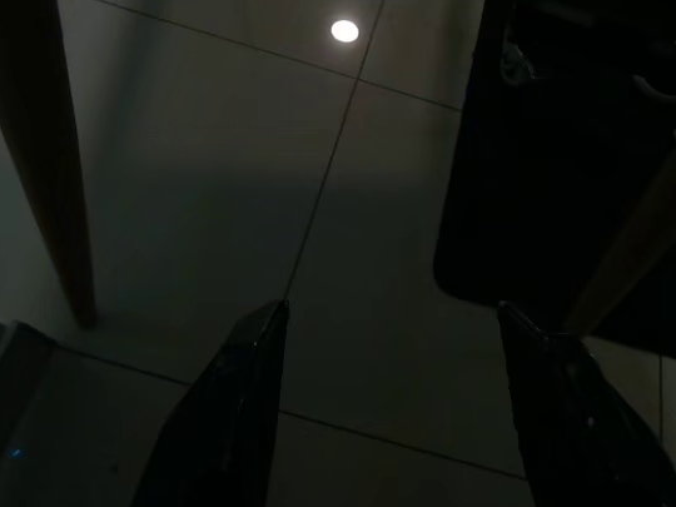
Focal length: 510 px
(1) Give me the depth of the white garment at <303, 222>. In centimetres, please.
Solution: I can't find the white garment in this picture.
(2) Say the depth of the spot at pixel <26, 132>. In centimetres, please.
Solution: 38.9 cm.
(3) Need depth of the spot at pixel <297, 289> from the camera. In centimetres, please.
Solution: 81.8 cm.
